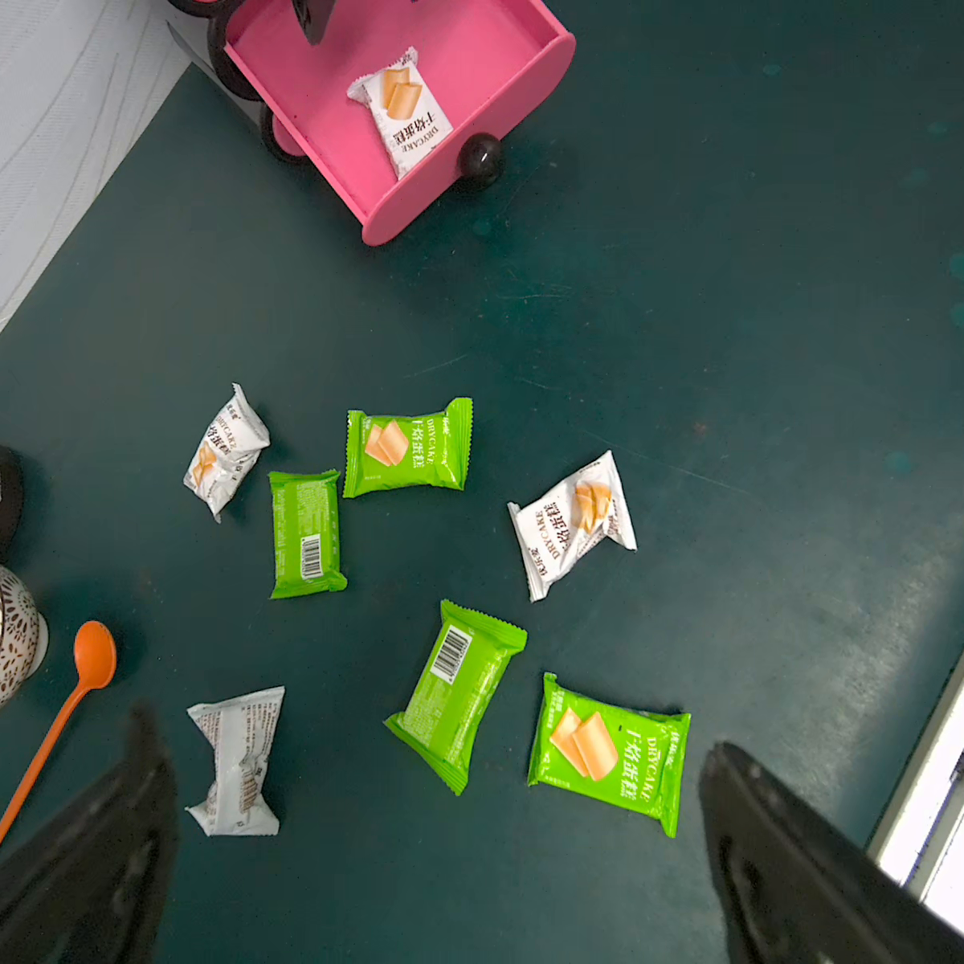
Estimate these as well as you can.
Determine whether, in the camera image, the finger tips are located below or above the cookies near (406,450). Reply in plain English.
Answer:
The finger tips appear below the cookies near (406,450) in the camera image.
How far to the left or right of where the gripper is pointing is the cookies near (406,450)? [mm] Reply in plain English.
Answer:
To line the gripper up with the cookies near (406,450), it needs to move 21mm to the left.
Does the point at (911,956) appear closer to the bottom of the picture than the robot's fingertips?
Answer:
Yes.
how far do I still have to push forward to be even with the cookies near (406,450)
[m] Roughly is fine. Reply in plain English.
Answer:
Moving straight along its axis, the tool tip reaches the level of the cookies near (406,450) after 0.24m.
